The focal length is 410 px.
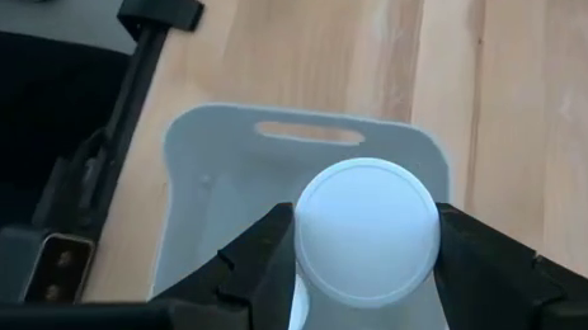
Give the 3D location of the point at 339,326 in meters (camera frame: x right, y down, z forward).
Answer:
(0.028, 0.096, 0.246)

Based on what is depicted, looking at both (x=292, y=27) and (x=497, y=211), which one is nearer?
(x=497, y=211)

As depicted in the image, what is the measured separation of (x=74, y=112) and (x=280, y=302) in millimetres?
483

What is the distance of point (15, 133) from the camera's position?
0.48m

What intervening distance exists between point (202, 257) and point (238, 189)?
0.153ft

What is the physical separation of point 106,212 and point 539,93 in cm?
30.5

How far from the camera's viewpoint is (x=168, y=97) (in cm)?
29.0

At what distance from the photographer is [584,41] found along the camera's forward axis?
287 millimetres

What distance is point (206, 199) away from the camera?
26.2cm

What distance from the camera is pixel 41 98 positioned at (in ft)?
1.61

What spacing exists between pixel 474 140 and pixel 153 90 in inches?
8.85

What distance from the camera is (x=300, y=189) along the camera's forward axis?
26.7 centimetres

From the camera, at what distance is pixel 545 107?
0.28m

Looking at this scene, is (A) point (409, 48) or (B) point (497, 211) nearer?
(B) point (497, 211)

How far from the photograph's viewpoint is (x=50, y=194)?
9.30 inches

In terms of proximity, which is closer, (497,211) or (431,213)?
(431,213)

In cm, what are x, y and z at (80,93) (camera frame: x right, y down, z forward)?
(-24.9, -8.4, 49.3)
